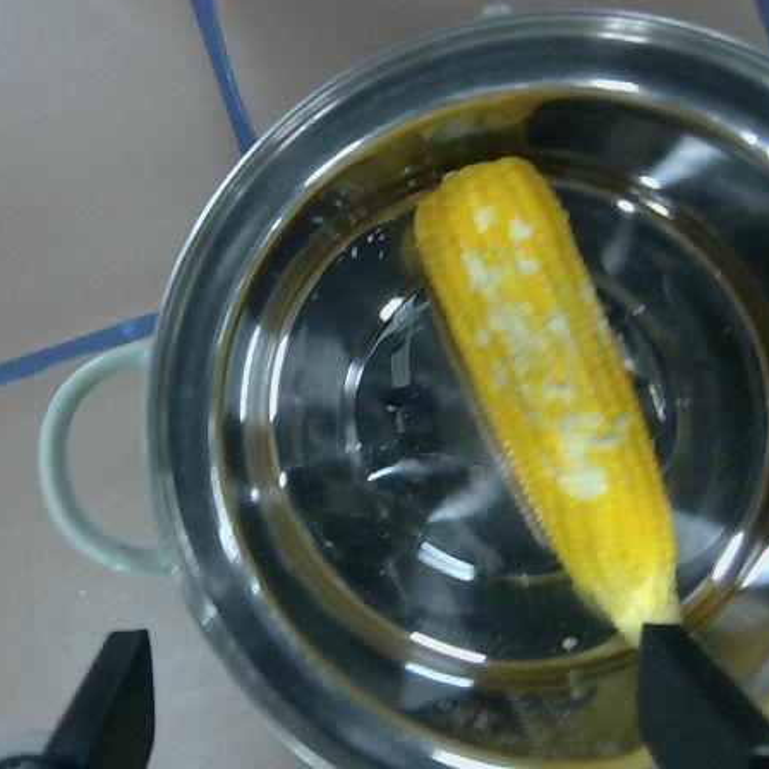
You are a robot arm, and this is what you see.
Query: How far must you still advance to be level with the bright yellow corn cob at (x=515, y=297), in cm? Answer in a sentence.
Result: The approach-axis offset between the TCP and the bright yellow corn cob at (x=515, y=297) is 10.8 cm.
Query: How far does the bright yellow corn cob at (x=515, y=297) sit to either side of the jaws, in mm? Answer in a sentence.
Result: Measured sideways from the fingers, the position of the bright yellow corn cob at (x=515, y=297) is 48 mm right.
